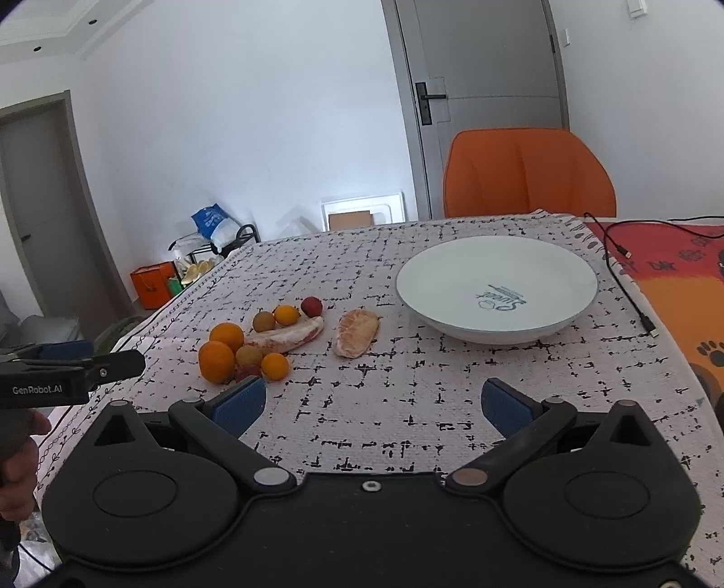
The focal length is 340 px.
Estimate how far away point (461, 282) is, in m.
0.371
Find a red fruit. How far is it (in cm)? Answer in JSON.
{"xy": [310, 305], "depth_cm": 36.9}
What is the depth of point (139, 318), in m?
2.213
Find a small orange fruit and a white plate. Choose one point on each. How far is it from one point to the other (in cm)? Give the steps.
Small orange fruit: pixel (275, 366), depth ≈ 28.5 cm
White plate: pixel (493, 291), depth ≈ 35.0 cm
Gap across the image ≈ 22.7 cm
Depth gap = 35.0 - 28.5 = 6.5 cm
Straight-line distance = √(gap across the image² + depth gap²) = √(22.7² + 6.5²) = 23.6 cm
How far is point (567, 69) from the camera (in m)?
1.182
